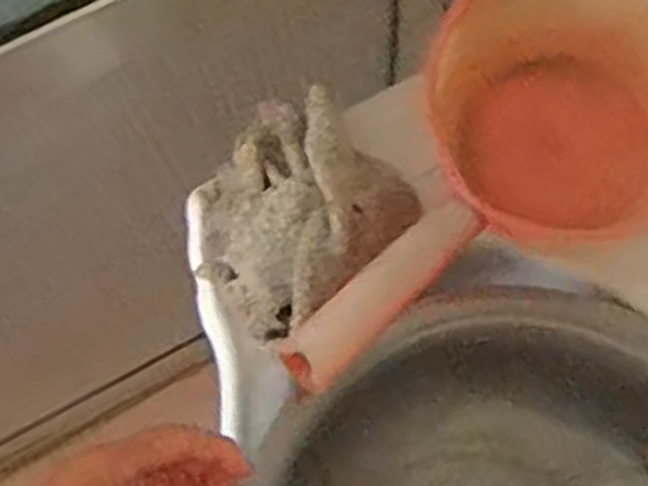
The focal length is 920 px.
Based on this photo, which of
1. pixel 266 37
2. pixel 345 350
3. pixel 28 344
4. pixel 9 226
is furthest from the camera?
pixel 28 344

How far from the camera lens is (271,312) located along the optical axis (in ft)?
1.790

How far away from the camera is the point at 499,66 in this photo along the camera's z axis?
60.4 cm

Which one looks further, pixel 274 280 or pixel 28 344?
pixel 28 344

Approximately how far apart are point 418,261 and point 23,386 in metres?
0.579

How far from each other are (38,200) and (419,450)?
1.049 feet

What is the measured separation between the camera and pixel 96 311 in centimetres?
89.9

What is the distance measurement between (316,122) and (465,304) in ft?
0.471

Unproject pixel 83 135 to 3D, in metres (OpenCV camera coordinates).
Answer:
(-0.156, -0.070, 0.605)

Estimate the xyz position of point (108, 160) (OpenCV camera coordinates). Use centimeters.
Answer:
(-15.5, -5.9, 67.2)

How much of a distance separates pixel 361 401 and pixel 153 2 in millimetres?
264

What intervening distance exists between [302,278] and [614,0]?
259mm

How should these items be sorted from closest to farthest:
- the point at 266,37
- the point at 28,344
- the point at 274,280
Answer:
the point at 274,280 < the point at 266,37 < the point at 28,344

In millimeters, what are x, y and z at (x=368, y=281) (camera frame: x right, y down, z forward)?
(24, 20, 485)

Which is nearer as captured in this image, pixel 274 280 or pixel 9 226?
pixel 274 280

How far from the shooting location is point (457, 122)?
627mm

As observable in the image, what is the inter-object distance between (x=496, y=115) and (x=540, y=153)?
0.128 ft

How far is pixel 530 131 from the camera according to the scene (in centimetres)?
60.9

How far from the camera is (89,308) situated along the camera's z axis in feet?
2.929

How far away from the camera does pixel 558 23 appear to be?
581 mm

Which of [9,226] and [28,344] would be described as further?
[28,344]

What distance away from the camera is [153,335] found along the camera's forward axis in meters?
0.991

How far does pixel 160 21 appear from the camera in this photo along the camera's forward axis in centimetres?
52.0
